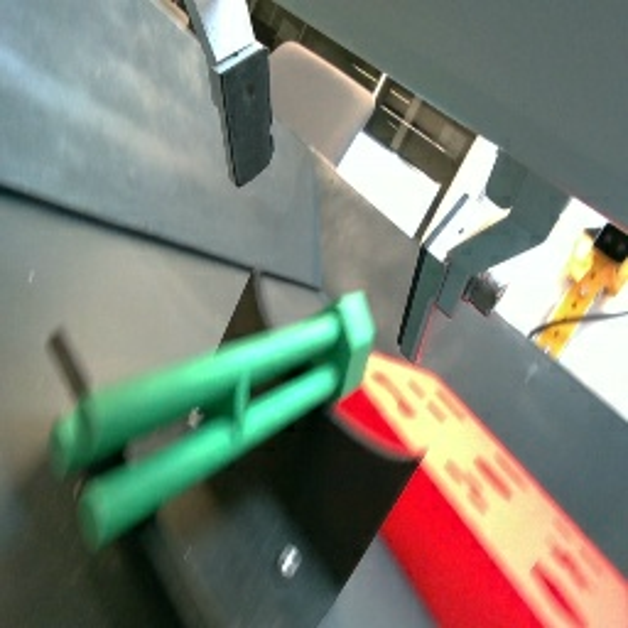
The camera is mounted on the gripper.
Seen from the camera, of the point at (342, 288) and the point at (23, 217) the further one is the point at (342, 288).
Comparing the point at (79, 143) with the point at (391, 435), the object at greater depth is the point at (79, 143).
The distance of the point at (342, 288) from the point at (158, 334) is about 427 millimeters.
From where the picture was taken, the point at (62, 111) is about 305 millimeters away.
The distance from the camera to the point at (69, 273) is 250 millimeters.
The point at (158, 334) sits 265 millimeters from the camera.
